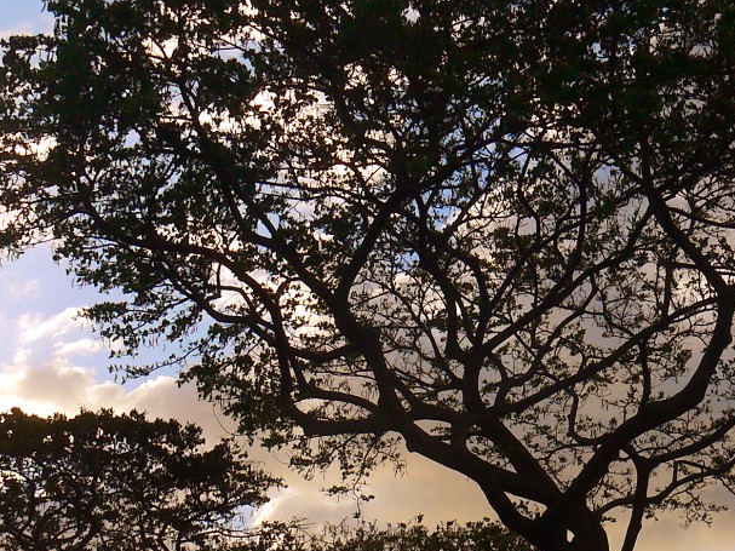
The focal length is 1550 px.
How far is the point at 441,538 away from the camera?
3069cm

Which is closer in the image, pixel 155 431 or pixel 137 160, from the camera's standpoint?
pixel 137 160

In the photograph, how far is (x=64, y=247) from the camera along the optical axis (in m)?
19.5

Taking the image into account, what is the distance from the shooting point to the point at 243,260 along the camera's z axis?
19570 mm

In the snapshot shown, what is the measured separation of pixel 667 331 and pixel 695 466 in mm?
2616

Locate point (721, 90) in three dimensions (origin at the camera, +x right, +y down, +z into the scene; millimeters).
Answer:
(4085, -2162, 17807)

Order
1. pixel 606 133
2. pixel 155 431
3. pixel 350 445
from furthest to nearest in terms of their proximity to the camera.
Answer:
pixel 155 431, pixel 350 445, pixel 606 133

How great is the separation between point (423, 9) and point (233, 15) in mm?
2251

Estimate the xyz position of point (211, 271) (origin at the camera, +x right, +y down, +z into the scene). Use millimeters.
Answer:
(-1871, -26, 19720)

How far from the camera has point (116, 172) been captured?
1906 cm

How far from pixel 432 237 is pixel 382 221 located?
2.23ft

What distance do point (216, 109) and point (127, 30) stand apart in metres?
1.32

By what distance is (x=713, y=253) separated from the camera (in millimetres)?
19072

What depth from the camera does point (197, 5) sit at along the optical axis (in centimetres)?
1891

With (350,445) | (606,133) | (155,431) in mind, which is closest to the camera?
(606,133)

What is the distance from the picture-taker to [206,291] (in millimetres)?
19709

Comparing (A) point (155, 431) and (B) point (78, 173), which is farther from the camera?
(A) point (155, 431)

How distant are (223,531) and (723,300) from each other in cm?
1317

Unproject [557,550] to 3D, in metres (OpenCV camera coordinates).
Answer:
(2.41, 3.51, 19.58)

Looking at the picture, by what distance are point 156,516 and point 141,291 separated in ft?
32.3

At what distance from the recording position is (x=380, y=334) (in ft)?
66.5

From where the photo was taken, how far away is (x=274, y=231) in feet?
62.8
